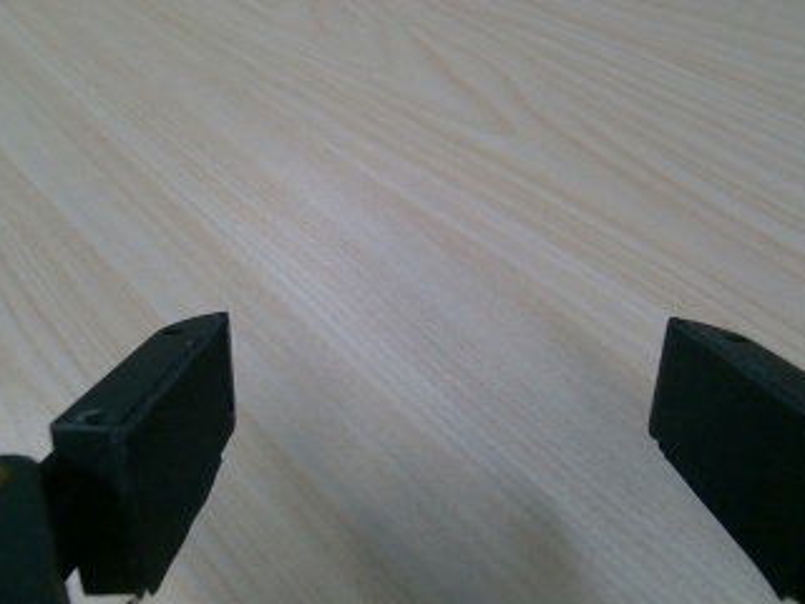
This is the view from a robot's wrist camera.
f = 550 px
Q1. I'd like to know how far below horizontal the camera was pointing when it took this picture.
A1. Approx. 57°

